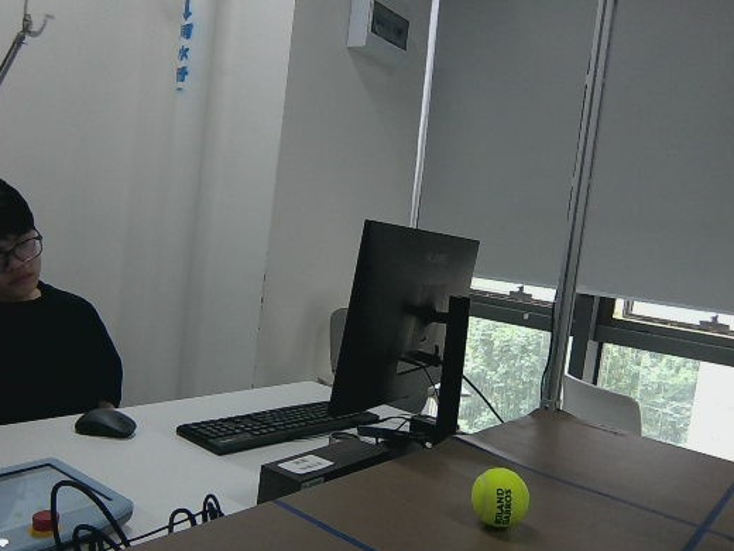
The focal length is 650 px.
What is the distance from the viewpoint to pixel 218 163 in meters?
2.587

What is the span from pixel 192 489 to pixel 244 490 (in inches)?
3.14

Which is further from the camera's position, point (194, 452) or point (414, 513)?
point (194, 452)

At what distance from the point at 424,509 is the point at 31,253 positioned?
1089mm

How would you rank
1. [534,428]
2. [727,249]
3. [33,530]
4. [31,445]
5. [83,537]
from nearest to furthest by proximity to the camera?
[83,537] → [33,530] → [31,445] → [534,428] → [727,249]

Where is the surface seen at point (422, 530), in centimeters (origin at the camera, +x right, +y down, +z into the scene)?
(6.4, 29.1, 73.8)

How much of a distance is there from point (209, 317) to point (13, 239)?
1.191 metres

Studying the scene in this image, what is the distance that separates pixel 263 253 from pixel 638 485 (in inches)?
67.02

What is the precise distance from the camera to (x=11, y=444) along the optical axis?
1117mm

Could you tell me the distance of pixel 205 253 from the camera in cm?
260.4

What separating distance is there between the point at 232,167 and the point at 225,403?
1259 mm

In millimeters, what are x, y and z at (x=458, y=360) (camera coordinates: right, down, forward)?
(170, 159, 1209)

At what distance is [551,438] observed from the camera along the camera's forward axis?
1176 mm

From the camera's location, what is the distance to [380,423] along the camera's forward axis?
57.52 inches

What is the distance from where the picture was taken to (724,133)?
2.428 m

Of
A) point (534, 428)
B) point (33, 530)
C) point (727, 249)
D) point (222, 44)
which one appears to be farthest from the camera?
point (222, 44)

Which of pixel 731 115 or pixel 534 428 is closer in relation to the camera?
pixel 534 428

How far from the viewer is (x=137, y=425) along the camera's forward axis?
4.216 ft

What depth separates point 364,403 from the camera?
1.119 metres

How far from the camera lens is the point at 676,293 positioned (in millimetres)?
2479

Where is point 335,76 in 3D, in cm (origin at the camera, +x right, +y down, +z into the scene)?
(-12.5, -78.5, 263.1)

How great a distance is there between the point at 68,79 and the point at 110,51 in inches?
8.14

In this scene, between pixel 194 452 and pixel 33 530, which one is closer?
pixel 33 530
